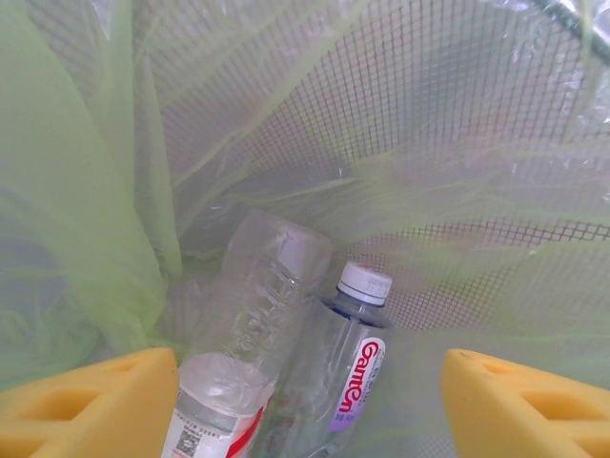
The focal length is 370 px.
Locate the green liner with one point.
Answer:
(86, 191)

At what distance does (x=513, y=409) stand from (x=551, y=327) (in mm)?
122

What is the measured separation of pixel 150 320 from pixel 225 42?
194 mm

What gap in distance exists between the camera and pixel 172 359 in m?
0.091

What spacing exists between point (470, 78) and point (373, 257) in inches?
5.09

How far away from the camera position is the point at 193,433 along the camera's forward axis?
0.204m

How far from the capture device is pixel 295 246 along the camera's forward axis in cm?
22.1

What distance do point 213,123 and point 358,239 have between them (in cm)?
12.6

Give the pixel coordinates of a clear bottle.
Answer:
(257,315)

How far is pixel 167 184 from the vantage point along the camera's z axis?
0.157 metres

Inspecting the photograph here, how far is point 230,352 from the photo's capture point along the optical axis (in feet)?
0.702

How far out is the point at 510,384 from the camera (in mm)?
71

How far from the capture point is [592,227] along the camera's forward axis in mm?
144

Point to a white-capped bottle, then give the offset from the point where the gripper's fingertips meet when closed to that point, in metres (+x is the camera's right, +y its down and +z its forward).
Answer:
[348,367], offset (0.024, 0.052, 0.135)

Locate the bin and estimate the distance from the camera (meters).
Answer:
[400,114], 0.159 meters

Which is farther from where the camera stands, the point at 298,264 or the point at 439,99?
the point at 298,264

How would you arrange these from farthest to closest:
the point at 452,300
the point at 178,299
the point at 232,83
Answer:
1. the point at 178,299
2. the point at 452,300
3. the point at 232,83

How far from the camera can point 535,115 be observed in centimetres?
13.9

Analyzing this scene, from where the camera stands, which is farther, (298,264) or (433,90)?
(298,264)

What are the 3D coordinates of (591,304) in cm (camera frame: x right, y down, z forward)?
(11.3, 3.2, 14.8)

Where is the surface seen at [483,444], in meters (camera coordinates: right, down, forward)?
(0.035, 0.043, 0.073)
